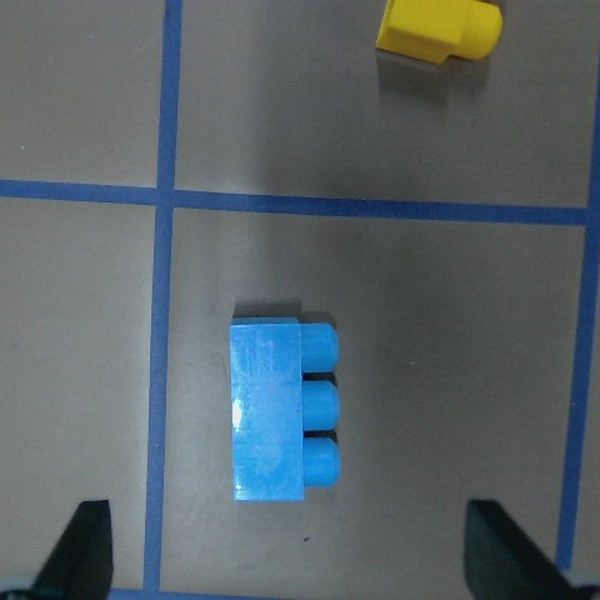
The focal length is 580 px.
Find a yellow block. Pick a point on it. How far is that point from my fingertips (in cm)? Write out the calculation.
Where the fingertips would meet: at (292, 510), depth ≈ 16.0 cm
Yellow block: at (428, 30), depth ≈ 28.4 cm
Forward = object depth − fingertip depth = 28.4 − 16.0 = 12.4 cm
Right of the fingertips ≈ 7.6 cm
Down from the fingertips ≈ -19.1 cm
Distance = √(forward² + right² + down²) = √(12.4² + 7.6² + (-19.1)²) = 24.0 cm
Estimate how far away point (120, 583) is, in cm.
34.4
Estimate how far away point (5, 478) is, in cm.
33.9
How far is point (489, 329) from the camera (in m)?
0.327
